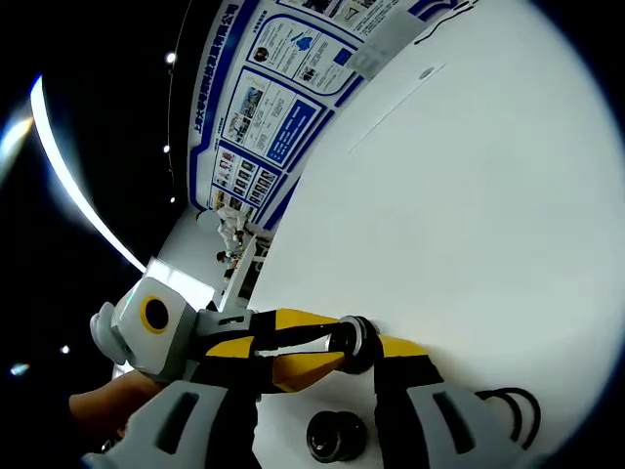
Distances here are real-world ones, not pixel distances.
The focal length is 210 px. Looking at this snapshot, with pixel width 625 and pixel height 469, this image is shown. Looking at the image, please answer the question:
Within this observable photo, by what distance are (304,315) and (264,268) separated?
54.0 centimetres

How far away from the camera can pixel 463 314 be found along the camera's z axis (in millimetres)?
84

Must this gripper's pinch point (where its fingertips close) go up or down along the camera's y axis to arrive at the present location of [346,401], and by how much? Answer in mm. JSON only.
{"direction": "down", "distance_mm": 56}

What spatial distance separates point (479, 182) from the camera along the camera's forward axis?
0.345 ft

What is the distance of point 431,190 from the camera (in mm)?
150

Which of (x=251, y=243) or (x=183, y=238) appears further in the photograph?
(x=183, y=238)

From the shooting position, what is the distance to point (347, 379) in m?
0.132

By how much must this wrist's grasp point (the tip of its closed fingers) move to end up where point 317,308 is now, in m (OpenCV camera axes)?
(-0.002, 0.014, 0.103)

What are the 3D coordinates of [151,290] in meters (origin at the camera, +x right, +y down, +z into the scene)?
(-0.127, 0.038, 0.119)

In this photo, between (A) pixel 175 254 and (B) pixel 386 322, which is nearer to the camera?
(B) pixel 386 322

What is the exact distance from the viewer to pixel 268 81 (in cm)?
169.0

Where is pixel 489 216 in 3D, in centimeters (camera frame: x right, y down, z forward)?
(10.3, -1.5, 9.1)

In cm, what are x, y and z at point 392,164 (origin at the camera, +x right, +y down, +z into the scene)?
(9.3, -9.4, 22.9)

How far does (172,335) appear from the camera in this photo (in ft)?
0.370

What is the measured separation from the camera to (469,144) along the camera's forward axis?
12.2cm

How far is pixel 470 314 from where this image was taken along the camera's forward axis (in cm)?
8.0

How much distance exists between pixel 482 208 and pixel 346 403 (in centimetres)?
16.3

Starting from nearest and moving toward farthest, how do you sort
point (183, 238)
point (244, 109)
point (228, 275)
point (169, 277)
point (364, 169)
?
1. point (364, 169)
2. point (244, 109)
3. point (228, 275)
4. point (169, 277)
5. point (183, 238)

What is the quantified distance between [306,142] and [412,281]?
256.6 cm

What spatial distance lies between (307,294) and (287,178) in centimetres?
291.0

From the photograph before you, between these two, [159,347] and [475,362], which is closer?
[475,362]

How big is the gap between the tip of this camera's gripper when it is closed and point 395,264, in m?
0.078

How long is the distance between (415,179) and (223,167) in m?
3.400

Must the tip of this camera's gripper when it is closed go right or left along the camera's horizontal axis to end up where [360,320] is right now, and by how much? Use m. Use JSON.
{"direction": "right", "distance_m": 0.027}

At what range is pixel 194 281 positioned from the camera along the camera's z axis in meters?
3.575

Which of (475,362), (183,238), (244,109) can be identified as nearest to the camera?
(475,362)

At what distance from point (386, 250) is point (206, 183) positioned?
3.947 metres
